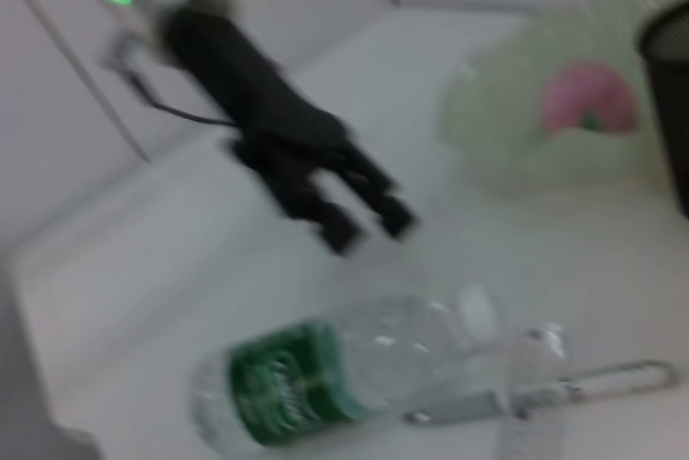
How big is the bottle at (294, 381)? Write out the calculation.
Real span: about 17.4 cm
Endpoints: (191, 414), (481, 323)
Apparent span = sqrt((481 - 191)^2 + (414 - 323)^2) = 304 px
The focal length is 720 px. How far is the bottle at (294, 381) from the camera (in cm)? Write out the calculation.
Distance = focal length * real span / apparent span = 720 * 17.4 / 304 = 41.2 cm
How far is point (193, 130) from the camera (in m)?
0.941
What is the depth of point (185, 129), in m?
0.935
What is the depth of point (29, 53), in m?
0.818
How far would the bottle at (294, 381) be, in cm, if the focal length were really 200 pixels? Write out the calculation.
Distance = focal length * real span / apparent span = 200 * 17.4 / 304 = 11.4 cm
